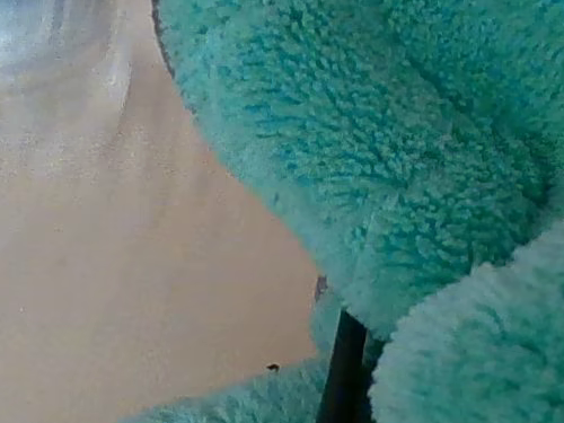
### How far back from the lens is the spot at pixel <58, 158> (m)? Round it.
about 0.26 m

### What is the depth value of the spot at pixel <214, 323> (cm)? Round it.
about 22 cm

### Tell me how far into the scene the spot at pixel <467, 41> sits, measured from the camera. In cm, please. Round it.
about 10 cm

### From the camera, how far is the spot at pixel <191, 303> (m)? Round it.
about 0.22 m

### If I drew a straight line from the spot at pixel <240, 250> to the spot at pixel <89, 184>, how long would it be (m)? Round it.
about 0.05 m

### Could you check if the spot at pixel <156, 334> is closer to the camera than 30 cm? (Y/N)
Y

